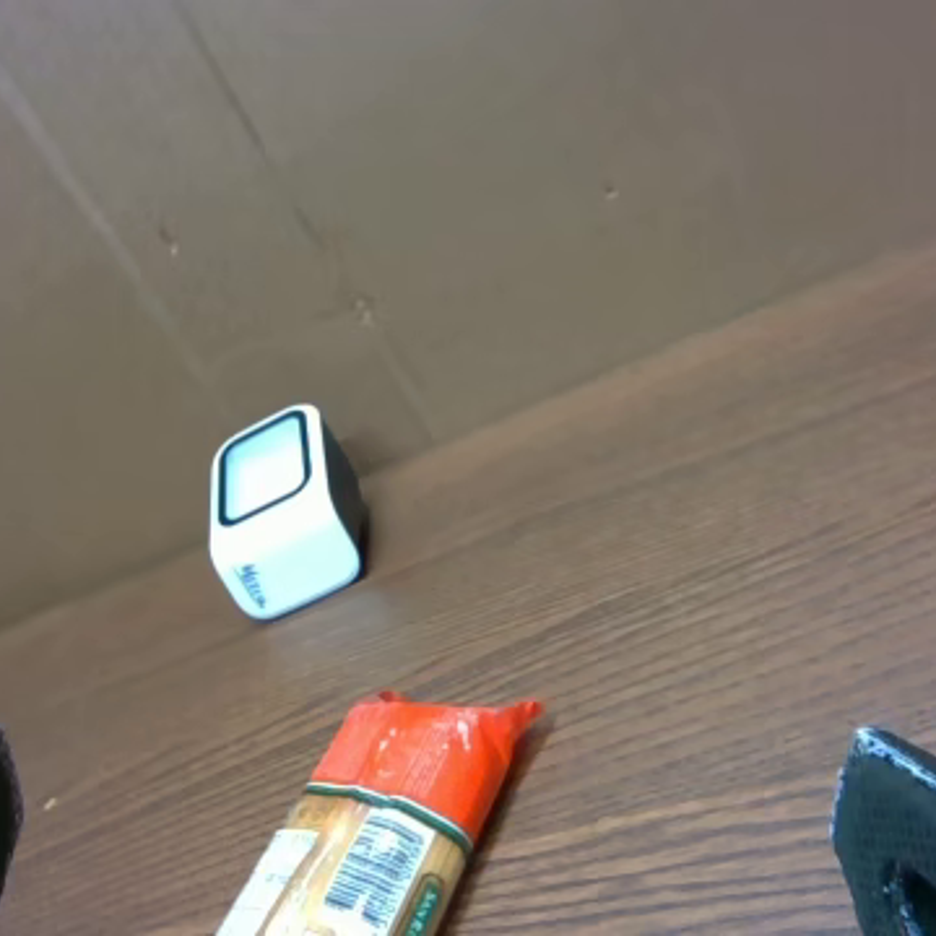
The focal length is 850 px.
1. how do i move the hand so it points straight at the orange-ended packet, left/right and up/down
Give it in cm.
2.3 cm to the left and 18.0 cm down
2. How far past the fingertips, in the pointing direction, is the orange-ended packet? Give it in cm.
~13.6 cm
